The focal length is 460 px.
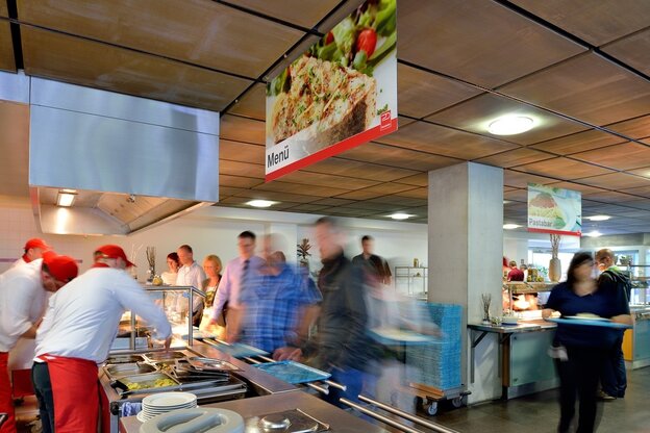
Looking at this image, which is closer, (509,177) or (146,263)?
(509,177)

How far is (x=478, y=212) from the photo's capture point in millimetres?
5035

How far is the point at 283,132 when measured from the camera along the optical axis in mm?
2289

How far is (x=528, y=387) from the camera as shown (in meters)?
5.41

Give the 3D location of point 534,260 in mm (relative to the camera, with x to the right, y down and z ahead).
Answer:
(7086, 1495, 15664)

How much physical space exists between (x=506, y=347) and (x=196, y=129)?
4.12 m

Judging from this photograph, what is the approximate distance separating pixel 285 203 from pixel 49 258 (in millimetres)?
5121

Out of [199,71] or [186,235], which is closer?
[199,71]

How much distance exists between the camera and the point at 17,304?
133 inches

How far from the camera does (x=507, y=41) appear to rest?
7.30ft

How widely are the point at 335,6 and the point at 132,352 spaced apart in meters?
2.45

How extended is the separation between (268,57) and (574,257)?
8.98ft

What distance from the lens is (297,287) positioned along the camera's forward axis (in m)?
3.64

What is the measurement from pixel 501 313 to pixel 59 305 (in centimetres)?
438

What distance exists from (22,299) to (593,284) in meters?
4.27

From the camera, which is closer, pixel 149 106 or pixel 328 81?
pixel 328 81

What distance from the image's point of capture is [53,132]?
2605 millimetres

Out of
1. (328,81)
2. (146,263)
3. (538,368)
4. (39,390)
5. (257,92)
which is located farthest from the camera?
(146,263)

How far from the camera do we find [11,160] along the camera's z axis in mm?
3502

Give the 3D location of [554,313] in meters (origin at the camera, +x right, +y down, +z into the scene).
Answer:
(3.22, 1.37, 6.51)

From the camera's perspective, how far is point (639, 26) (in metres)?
2.07

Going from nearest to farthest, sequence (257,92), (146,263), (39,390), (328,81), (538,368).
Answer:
(328,81)
(39,390)
(257,92)
(538,368)
(146,263)

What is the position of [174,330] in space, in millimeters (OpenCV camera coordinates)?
(-1259, 954, 3881)
